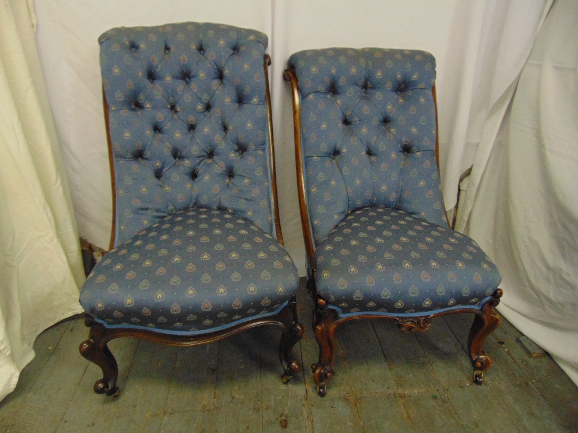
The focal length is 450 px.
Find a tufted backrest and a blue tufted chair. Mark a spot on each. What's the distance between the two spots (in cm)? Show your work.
Tufted backrest: pixel (187, 123), depth ≈ 134.2 cm
Blue tufted chair: pixel (190, 196), depth ≈ 134.6 cm
Difference in the image plane ≈ 21.6 cm
Depth difference = 134.6 − 134.2 = 0.4 cm
Straight-line distance = √(difference in the image plane² + depth difference²) = √(21.6² + 0.4²) = 21.6 cm
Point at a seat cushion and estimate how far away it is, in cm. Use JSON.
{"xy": [191, 275], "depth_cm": 107.1}
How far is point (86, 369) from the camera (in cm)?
134.2
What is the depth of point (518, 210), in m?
1.48
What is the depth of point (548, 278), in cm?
141.3
